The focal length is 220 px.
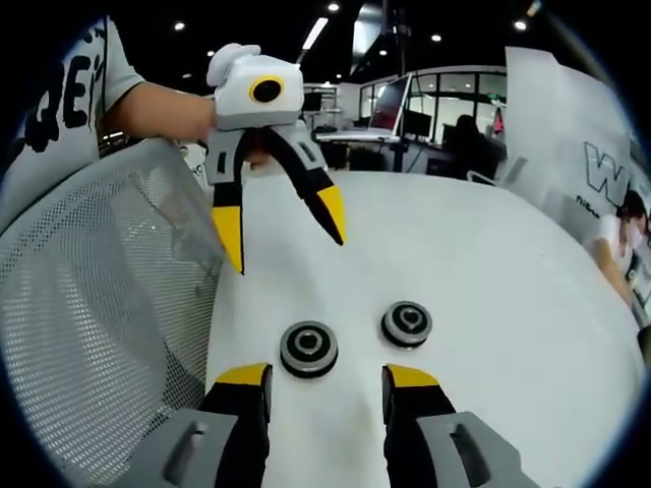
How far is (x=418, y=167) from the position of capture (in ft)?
5.812

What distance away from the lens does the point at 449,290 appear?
8.58 inches

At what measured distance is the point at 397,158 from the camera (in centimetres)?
73.1

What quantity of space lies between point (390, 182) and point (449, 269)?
372mm

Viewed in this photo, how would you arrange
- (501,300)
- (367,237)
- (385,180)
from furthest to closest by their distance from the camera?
(385,180) > (367,237) > (501,300)

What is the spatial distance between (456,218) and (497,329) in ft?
0.939

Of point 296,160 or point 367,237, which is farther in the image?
point 367,237

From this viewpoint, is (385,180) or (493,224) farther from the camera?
(385,180)

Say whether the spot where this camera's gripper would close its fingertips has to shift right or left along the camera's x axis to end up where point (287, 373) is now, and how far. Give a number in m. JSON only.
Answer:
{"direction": "left", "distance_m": 0.034}

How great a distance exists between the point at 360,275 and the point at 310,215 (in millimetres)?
161

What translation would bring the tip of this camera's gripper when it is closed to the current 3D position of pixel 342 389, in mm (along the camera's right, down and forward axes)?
(7, 31, 9)

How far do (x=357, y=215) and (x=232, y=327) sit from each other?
27.2 centimetres

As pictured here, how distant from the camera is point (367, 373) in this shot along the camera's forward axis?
145 mm

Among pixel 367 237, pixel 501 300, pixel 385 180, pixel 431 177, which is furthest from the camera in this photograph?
pixel 431 177

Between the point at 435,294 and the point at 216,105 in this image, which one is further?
the point at 435,294

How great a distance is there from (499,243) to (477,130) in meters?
2.113

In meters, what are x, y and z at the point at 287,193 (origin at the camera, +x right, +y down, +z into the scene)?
(-0.085, -0.141, 0.440)

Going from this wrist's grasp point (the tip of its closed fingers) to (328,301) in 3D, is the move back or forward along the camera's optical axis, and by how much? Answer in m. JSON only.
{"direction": "forward", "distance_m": 0.078}

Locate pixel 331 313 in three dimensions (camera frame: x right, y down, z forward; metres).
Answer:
(0.004, 0.049, 0.192)

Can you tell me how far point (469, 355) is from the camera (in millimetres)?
150

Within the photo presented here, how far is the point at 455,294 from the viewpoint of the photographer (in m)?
0.212

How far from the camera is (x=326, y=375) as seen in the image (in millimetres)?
143

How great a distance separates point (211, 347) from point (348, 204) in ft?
1.086

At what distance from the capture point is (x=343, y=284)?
0.224 m

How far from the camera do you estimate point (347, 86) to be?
3.605 m

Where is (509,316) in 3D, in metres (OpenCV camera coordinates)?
(0.215, 0.067, 0.180)

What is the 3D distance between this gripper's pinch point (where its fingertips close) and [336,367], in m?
0.031
